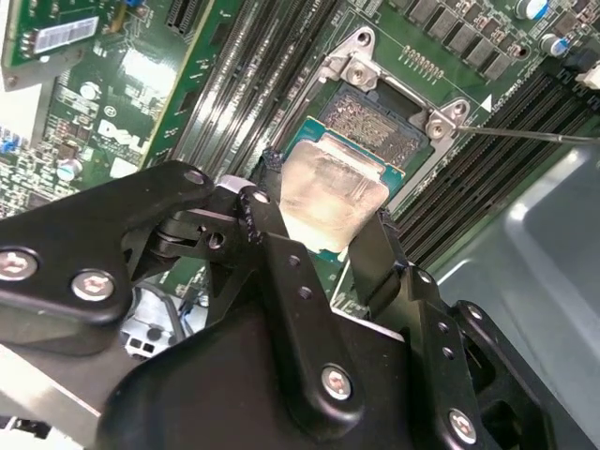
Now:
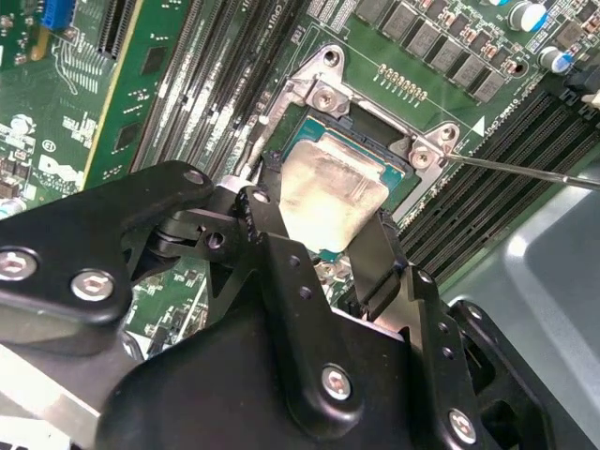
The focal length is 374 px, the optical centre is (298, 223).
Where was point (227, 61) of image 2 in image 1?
[275, 38]
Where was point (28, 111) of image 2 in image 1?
[96, 79]
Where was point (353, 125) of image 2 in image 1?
[379, 98]
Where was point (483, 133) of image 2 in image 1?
[490, 109]
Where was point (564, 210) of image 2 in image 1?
[560, 179]
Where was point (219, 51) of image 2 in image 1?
[269, 29]
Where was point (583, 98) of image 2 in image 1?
[576, 78]
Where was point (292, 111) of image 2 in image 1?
[327, 85]
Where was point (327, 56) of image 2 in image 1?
[360, 37]
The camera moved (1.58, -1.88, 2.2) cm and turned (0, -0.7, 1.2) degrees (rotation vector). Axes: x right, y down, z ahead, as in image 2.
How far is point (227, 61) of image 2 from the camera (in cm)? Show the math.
Same point in image 1: (275, 38)
Lens distortion: small
Without the rotation = (275, 38) rotated by (0, 0.7, -1.2) degrees = (276, 39)
Shift in x = 276 - 227 = 49 px
Pixels from centre = 276 - 298 = -22 px
Depth = (focal length × move right - pixels from centre × move ahead) / shift = (374 × 1.58 - (-22) × 2.2) / 49 = (590.92 - (-48.4)) / 49 = 639.32 / 49 = 13.0 cm
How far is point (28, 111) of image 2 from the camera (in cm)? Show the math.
Same point in image 1: (96, 79)
Lens distortion: small
Without the rotation = (96, 79) rotated by (0, 0.7, -1.2) degrees = (99, 84)
Shift in x = 99 - 28 = 71 px
Pixels from centre = 99 - 298 = -199 px
Depth = (focal length × move right - pixels from centre × move ahead) / shift = (374 × 1.58 - (-199) × 2.2) / 71 = (590.92 - (-437.8)) / 71 = 1028.72 / 71 = 14.5 cm
